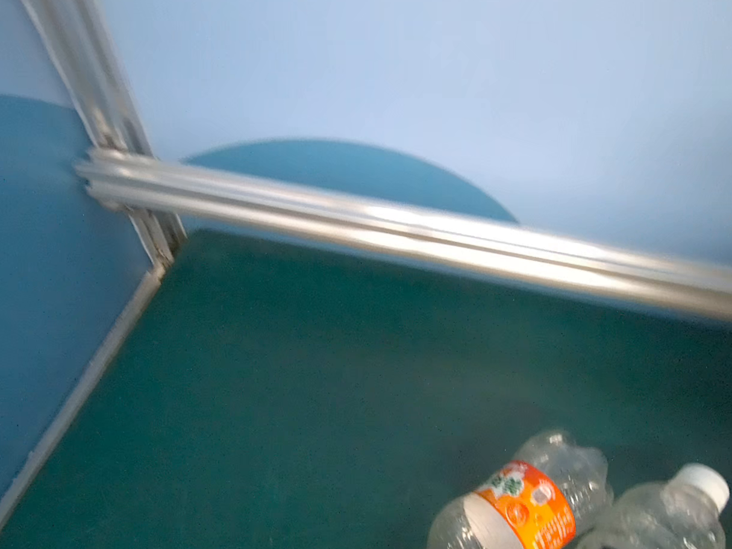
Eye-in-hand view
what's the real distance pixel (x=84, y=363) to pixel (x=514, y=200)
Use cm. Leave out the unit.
39.2
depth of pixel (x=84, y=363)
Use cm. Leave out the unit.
34.9
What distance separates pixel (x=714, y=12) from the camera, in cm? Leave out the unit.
24.7
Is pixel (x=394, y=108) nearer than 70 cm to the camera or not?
Yes.
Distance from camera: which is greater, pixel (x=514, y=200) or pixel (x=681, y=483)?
pixel (x=514, y=200)
